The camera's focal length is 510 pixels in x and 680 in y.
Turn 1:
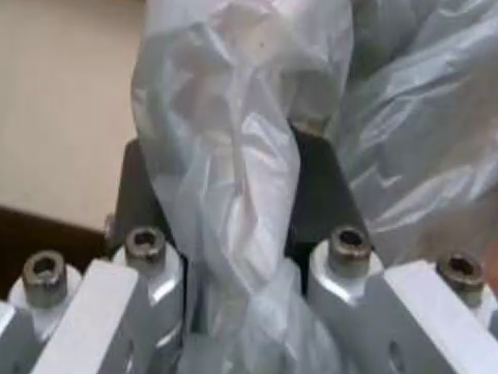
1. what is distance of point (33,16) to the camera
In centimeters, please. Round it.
34 cm
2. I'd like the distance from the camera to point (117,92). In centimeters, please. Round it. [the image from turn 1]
37 cm
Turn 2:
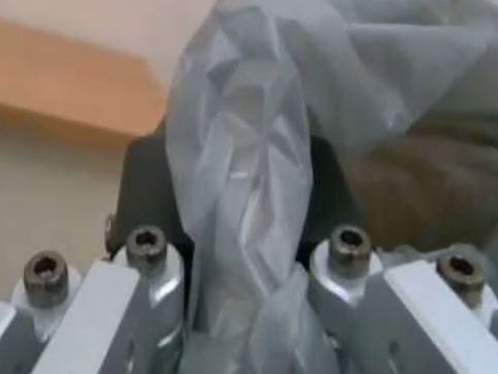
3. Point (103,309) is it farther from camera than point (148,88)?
no
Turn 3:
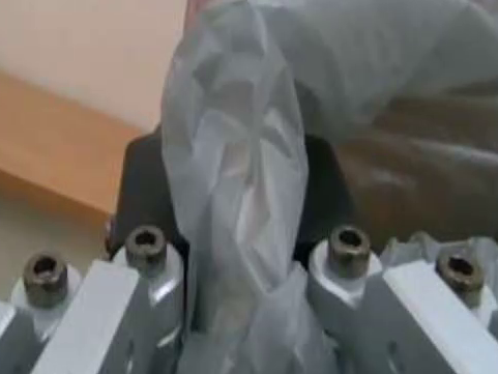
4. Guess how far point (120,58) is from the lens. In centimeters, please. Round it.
67 cm
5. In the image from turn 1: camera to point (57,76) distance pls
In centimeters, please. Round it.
36 cm
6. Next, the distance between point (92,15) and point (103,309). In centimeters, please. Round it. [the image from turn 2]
64 cm
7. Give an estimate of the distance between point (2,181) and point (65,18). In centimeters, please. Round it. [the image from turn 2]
34 cm
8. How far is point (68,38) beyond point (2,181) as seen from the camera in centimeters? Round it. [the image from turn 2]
29 cm
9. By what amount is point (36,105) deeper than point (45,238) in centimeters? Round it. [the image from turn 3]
18 cm
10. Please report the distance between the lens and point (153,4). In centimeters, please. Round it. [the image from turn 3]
67 cm
